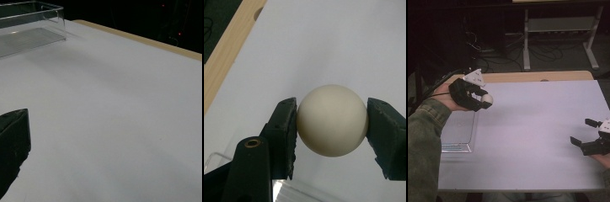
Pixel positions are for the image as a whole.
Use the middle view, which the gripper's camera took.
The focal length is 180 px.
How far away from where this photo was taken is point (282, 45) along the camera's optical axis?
39.1cm

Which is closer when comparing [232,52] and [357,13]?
[357,13]

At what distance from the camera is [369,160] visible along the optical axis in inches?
10.85

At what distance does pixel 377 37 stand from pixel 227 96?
0.32m

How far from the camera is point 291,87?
353mm

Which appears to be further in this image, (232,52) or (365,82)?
(232,52)

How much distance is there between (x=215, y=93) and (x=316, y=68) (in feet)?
0.79

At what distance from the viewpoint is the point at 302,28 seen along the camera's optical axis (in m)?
0.39

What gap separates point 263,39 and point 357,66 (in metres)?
0.22

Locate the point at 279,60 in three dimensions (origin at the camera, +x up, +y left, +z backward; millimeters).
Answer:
(84, 52, -381)

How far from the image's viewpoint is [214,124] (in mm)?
374

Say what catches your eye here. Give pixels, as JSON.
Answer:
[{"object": "cream-white ball", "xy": [332, 120]}]

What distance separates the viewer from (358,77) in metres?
0.32

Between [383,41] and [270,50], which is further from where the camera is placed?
[270,50]

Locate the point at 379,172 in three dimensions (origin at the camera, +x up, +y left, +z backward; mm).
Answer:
(-107, -112, -266)

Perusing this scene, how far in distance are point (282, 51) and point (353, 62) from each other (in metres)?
0.15

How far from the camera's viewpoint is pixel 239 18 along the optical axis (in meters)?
0.49

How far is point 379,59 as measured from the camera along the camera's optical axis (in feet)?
1.06
